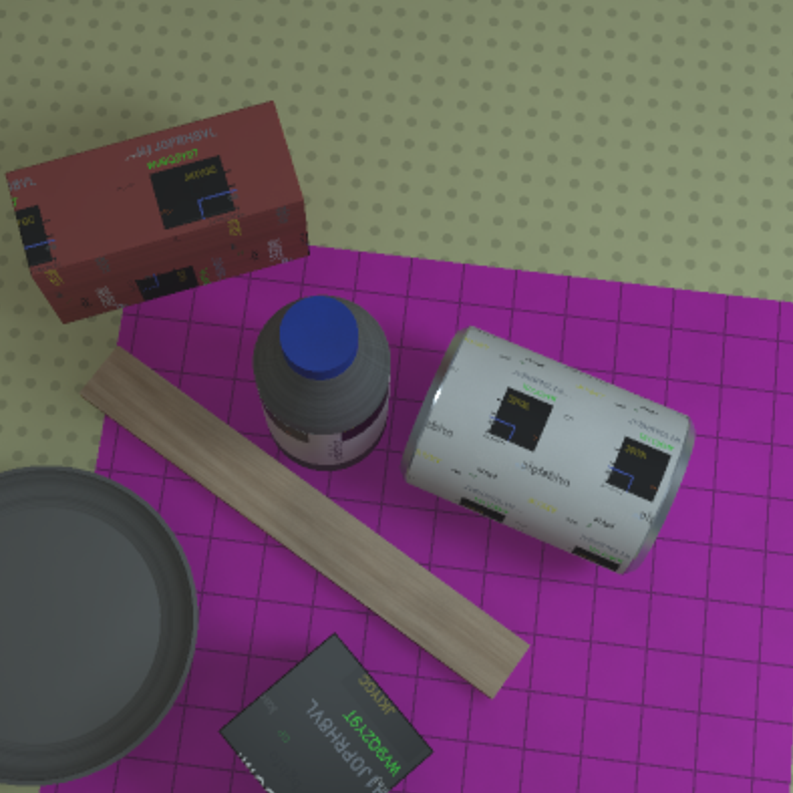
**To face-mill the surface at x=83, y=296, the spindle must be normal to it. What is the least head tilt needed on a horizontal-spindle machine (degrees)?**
0 degrees

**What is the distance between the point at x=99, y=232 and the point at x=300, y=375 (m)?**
0.12 metres

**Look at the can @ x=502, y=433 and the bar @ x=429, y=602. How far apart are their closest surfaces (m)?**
0.03 metres

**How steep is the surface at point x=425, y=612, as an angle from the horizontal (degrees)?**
0 degrees

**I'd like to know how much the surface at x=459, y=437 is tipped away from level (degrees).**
29 degrees

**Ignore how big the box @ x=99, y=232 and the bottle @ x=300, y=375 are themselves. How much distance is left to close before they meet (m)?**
0.05 metres

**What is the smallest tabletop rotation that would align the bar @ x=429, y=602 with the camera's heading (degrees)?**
58 degrees

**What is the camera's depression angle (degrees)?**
76 degrees

